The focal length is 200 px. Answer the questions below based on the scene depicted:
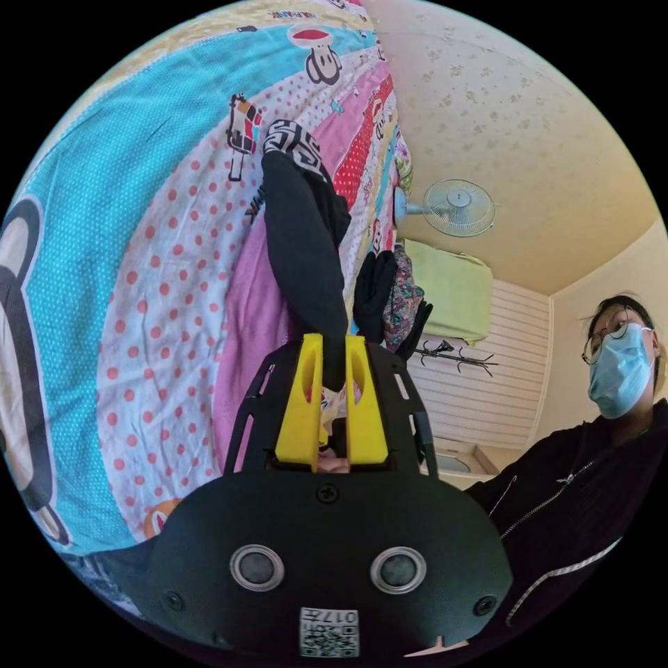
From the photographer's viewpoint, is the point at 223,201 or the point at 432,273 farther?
the point at 432,273

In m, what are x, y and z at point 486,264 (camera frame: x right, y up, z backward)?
(1.768, 0.913, -1.808)

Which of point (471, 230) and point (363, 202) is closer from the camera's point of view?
point (363, 202)

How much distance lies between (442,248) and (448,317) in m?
0.811

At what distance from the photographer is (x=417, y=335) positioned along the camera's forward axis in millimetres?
690

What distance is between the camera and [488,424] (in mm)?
1916

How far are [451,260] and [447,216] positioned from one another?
3.848 ft

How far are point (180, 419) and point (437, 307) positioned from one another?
2.081 metres

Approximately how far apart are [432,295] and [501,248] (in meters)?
0.942

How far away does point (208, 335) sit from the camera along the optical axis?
14.7cm

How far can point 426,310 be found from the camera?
2.354 feet

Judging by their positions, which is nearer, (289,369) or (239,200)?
(289,369)

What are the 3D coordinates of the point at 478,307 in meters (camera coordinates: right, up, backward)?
(1.510, 0.366, -1.758)

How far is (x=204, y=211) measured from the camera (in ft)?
0.368

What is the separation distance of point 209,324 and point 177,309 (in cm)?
3.4

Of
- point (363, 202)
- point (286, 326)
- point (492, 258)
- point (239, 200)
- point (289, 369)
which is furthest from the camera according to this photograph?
point (492, 258)

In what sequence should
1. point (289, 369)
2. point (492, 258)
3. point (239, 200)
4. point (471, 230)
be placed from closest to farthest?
point (289, 369), point (239, 200), point (471, 230), point (492, 258)

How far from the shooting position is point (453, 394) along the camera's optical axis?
2055 mm

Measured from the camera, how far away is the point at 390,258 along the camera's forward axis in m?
0.597

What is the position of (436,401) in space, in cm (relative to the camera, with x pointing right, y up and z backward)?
(118.8, -71.8, -210.1)

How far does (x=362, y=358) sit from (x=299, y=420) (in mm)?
48

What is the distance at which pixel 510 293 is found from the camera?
6.338 ft

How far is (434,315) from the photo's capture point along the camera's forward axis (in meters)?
1.819
